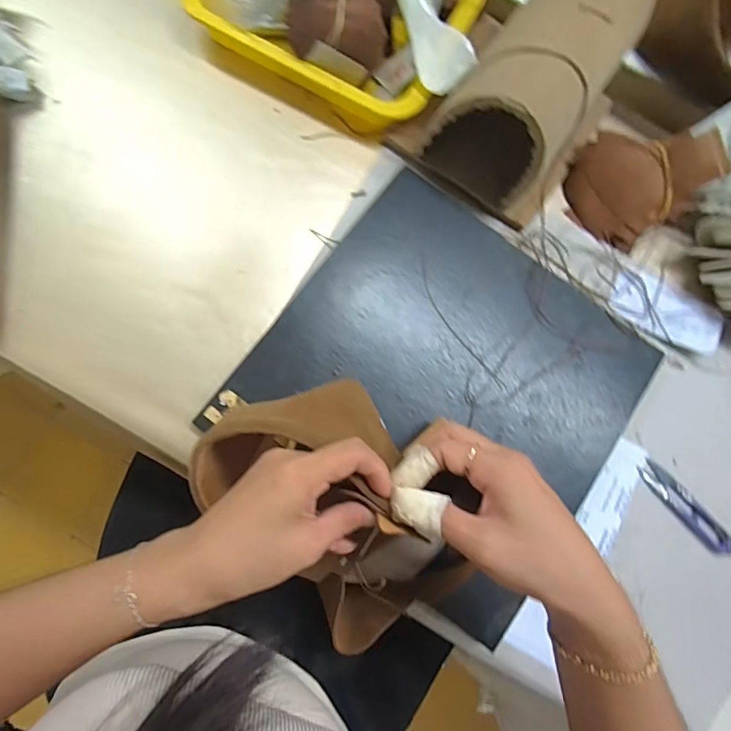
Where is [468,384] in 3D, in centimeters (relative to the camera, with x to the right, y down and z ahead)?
(8.9, 1.7, 42.7)

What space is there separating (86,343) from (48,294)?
5.7 centimetres

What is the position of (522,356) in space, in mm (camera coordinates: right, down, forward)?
(139, -8, 440)

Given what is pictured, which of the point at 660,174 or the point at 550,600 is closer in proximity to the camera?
the point at 550,600

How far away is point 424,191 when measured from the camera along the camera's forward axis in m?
0.46

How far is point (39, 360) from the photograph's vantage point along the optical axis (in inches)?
15.69

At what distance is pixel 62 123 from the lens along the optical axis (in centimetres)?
43.7

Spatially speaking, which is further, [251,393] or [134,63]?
[134,63]

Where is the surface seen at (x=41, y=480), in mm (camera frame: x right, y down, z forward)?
(-810, 288, 1115)

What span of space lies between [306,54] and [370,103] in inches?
2.80

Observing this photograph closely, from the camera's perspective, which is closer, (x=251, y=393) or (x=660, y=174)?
(x=251, y=393)

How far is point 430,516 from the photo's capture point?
27.2 centimetres

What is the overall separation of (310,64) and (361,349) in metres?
0.27

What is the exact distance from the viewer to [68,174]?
432mm

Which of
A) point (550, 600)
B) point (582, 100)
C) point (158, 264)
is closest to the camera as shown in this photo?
point (550, 600)

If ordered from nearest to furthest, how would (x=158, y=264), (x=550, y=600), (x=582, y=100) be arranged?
(x=550, y=600) < (x=582, y=100) < (x=158, y=264)

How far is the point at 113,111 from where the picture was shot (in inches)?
17.76

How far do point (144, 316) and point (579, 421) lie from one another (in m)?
0.40

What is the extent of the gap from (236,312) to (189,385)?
8.0 cm

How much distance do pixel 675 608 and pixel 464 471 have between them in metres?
0.31

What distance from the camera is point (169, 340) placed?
16.61 inches

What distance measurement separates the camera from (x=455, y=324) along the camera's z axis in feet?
1.43

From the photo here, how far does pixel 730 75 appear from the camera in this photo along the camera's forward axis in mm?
443
